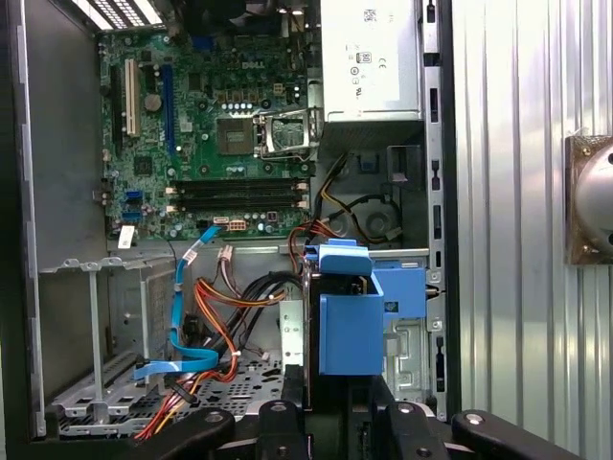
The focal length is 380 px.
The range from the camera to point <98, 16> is 41 centimetres.
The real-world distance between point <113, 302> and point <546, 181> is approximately 56 centimetres.
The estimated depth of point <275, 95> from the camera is 44 centimetres.
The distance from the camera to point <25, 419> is 29 centimetres.
